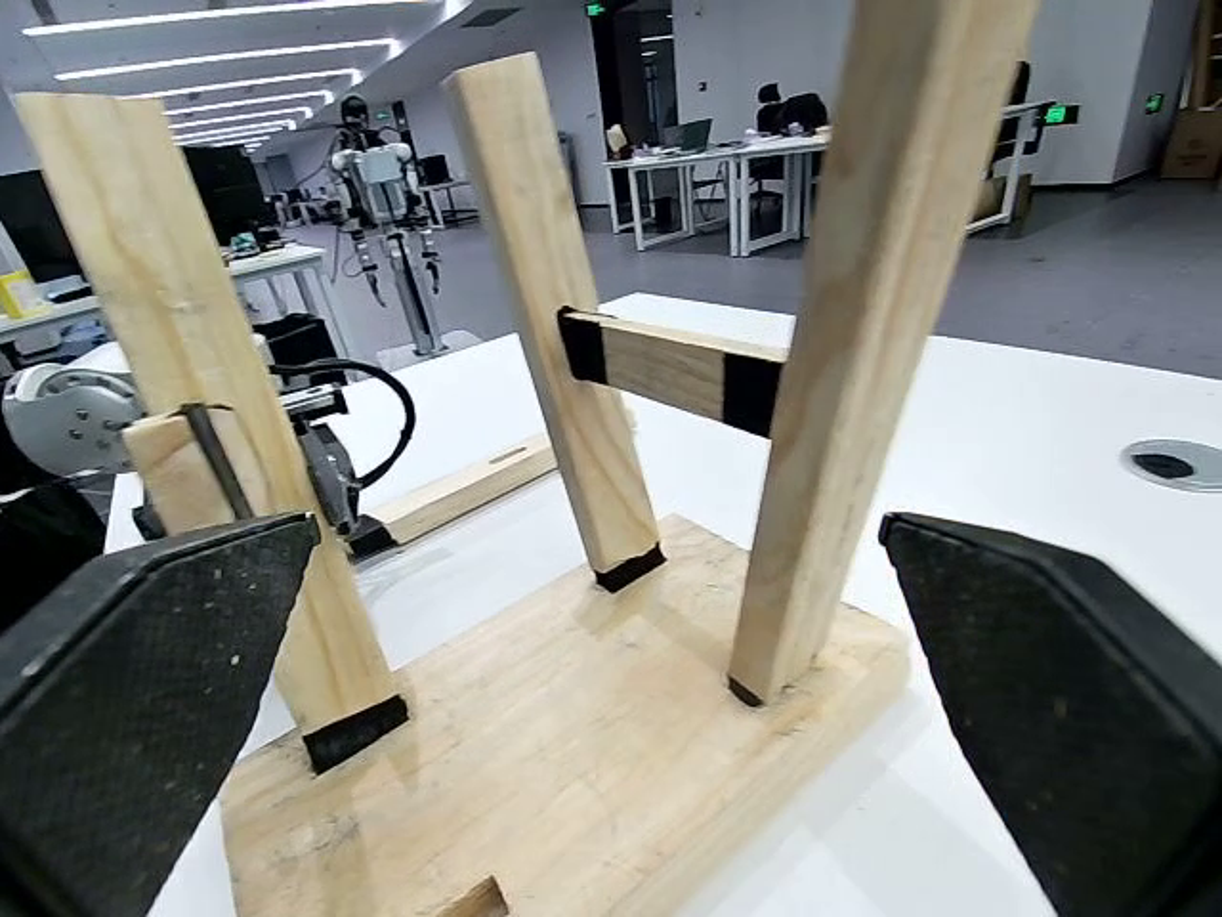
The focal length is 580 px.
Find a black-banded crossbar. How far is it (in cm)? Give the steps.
Location: (722, 381)
Edges: (658, 400), (673, 329)
Size in pixels = sqrt((673 - 658)^2 + (400 - 329)^2) = 73 px
True size: about 2.4 cm
Depth = focal length * true size / size in pixels = 580 * 2.4 / 73 = 19.1 cm
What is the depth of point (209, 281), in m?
0.19
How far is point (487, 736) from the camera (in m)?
0.22
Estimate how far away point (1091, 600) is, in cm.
6.3
